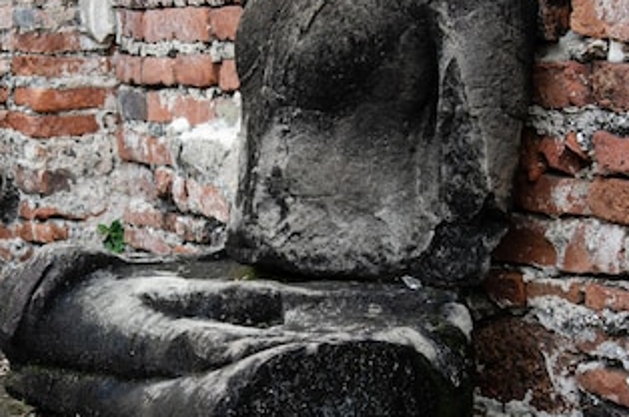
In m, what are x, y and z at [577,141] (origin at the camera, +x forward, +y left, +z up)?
(3.80, -0.59, 0.15)

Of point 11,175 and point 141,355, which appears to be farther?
point 11,175

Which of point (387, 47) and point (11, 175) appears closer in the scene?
point (387, 47)

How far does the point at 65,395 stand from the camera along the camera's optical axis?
4.05 meters

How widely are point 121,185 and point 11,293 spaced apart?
1.52m

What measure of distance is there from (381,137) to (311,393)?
34.7 inches

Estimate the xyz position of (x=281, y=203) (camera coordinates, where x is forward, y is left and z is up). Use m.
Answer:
(4.07, 0.08, 0.01)

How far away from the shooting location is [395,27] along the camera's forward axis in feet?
12.8

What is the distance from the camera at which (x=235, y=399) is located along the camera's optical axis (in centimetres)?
330

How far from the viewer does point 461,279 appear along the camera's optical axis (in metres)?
3.94

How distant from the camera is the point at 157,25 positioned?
528cm

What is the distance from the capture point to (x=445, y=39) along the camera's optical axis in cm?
384

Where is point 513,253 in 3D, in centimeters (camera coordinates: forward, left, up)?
(401, -47, -11)

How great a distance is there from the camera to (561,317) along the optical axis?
3.89 metres

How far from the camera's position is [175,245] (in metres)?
5.32

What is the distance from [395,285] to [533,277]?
32cm

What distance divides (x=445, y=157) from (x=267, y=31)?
58cm

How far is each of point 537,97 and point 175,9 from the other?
162 cm

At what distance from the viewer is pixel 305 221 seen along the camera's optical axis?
4038 millimetres

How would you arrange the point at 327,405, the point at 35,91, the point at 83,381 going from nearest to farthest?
the point at 327,405 → the point at 83,381 → the point at 35,91

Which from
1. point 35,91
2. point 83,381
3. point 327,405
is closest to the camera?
point 327,405

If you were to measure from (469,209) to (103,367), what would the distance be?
36.1 inches

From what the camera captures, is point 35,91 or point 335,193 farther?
point 35,91
